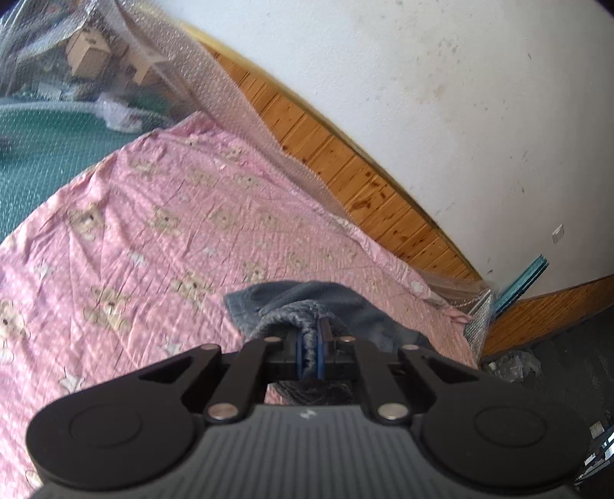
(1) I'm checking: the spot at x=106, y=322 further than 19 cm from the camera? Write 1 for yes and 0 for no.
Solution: 1
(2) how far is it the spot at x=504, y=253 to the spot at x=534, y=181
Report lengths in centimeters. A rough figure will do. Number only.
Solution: 37
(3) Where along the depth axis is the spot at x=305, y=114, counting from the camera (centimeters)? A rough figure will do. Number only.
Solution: 64
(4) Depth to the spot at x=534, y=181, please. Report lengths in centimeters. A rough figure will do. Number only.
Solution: 81
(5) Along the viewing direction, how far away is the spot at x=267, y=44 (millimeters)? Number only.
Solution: 516
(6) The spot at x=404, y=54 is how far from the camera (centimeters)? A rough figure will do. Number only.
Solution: 54
